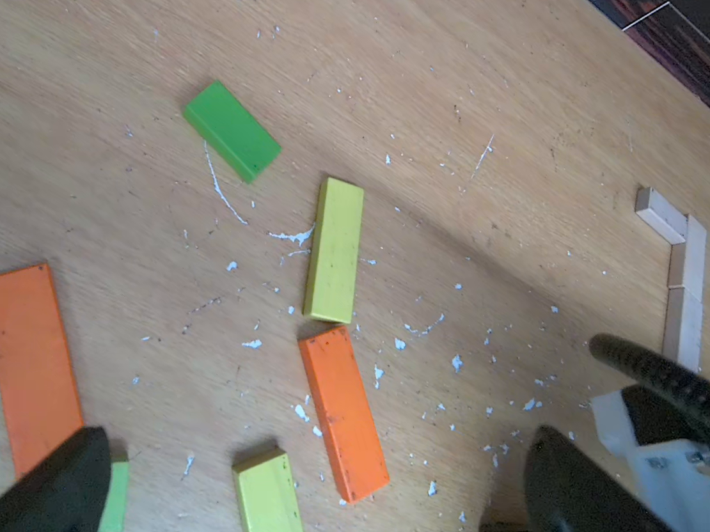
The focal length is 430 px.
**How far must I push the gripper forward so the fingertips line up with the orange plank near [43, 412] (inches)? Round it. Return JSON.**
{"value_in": 3}

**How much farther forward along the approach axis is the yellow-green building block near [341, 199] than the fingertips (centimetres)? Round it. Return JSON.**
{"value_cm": 20}

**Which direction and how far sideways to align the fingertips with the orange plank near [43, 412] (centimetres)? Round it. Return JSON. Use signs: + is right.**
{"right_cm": -12}

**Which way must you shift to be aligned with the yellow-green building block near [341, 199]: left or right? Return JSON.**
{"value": "right"}

